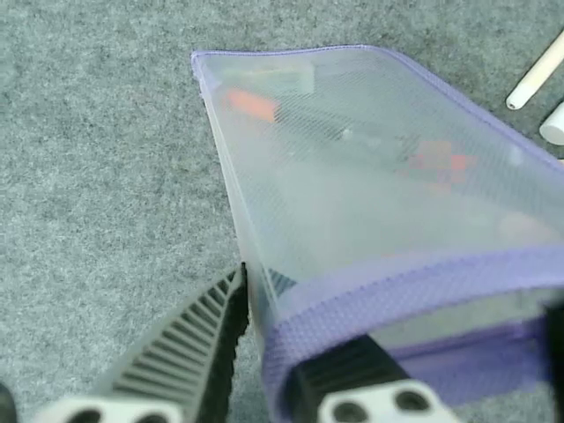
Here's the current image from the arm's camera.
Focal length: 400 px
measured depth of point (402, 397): 73 mm
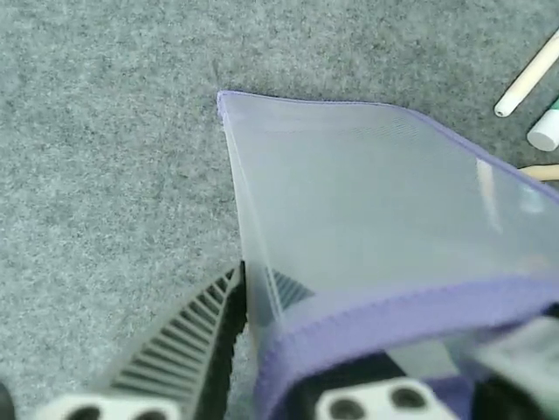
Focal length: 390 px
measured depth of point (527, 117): 284 mm
